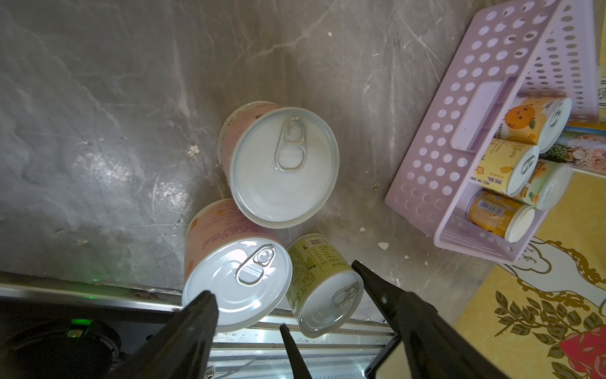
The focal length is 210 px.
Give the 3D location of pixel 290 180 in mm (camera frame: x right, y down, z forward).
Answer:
(-9, -2, 141)

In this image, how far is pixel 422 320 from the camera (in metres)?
0.076

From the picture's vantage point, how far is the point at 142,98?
138 mm

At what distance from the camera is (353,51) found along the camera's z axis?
195 mm

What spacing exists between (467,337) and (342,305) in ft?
2.417

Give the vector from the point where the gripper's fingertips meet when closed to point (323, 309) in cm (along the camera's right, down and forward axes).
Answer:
(1.8, 6.4, 11.1)

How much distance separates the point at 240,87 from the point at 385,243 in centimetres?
28.2

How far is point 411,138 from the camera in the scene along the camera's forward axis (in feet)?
0.886

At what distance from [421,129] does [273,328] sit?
0.986 feet

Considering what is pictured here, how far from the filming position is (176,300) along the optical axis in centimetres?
19.5

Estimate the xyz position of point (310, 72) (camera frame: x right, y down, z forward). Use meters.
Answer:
(0.005, -0.090, 0.183)

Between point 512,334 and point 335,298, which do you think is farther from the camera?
point 512,334

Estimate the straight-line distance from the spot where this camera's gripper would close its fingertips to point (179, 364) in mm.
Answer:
50

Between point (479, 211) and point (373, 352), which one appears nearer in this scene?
point (479, 211)

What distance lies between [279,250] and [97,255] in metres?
0.135

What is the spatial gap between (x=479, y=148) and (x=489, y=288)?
2.398ft

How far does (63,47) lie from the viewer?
0.380ft

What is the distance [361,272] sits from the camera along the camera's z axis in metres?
0.225

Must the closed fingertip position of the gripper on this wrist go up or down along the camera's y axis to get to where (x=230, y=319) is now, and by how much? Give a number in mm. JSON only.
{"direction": "down", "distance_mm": 43}

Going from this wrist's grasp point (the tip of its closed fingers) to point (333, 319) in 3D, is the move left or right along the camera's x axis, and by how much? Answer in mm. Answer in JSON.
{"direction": "right", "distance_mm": 30}

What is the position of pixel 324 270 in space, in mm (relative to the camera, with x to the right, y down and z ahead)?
(19, 76, 199)

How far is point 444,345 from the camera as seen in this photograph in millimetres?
65

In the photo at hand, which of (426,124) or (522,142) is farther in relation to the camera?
(522,142)

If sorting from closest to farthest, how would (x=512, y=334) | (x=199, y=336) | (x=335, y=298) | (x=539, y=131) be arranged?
(x=199, y=336) → (x=335, y=298) → (x=539, y=131) → (x=512, y=334)

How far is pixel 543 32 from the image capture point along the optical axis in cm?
17.9

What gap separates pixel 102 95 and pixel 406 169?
28.8 cm

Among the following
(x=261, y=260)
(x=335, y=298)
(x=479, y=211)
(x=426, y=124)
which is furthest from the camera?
(x=479, y=211)
